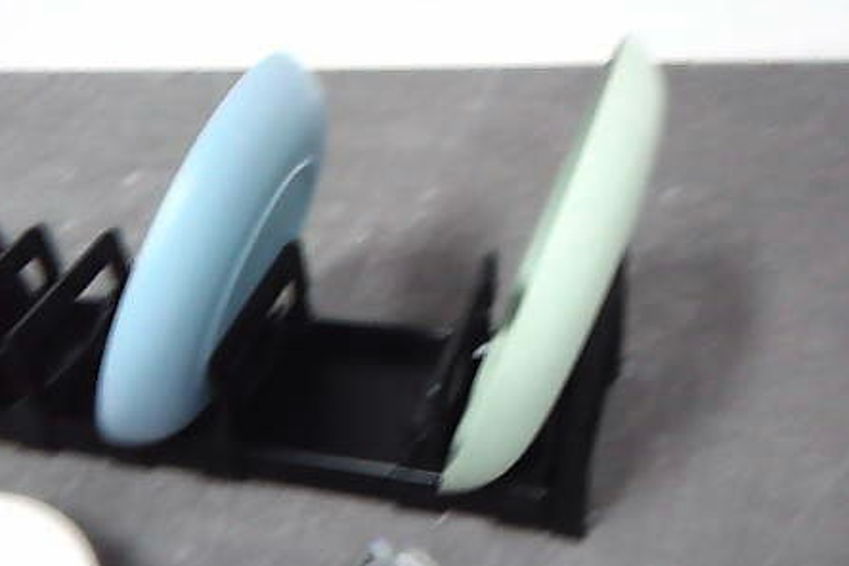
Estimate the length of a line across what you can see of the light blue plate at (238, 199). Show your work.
Actual span ≈ 18.6 cm
Edge pixels: (110, 440), (308, 74)
Span in pixels = sqrt((308 - 110)^2 + (440 - 74)^2) = 416 px
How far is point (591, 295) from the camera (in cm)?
29.7
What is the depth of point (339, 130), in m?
0.714
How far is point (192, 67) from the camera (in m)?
0.856
